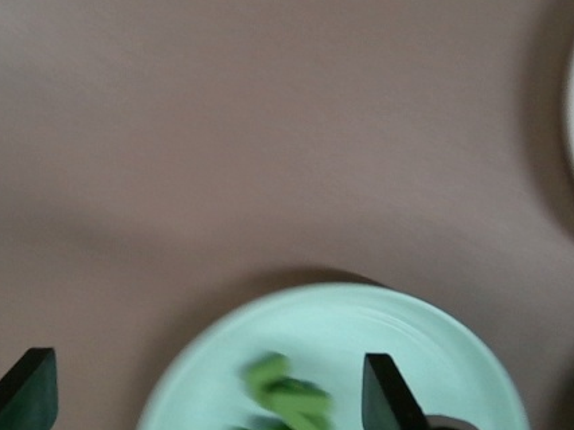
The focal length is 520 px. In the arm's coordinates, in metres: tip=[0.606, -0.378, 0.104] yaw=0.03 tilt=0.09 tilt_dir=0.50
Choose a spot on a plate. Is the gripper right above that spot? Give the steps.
Plate: at (324, 325)
Spot straight below the gripper: (207, 289)
Gap right in the picture ≈ 0.059 m
Gap up in the picture ≈ -0.019 m
Picture right, in the arm's axes = (cos(yaw), sin(yaw)) = (cos(0.03), sin(0.03)) = (1.000, 0.030)
Picture up, in the arm's axes = (-sin(yaw), cos(yaw)) = (-0.030, 1.000)
Move = gap right * picture right + gap up * picture up = 0.059 * (1.000, 0.030) + (-0.019) * (-0.030, 1.000) = (0.060, -0.017) m
New position = tip + move = (0.606, -0.378) + (0.060, -0.017) = (0.666, -0.395) m
Length of the move = sqrt(0.060^2 + (-0.017)^2) = 0.062 m
Lined up (within 0.02 m)? 0.062 >= 0.02, so no
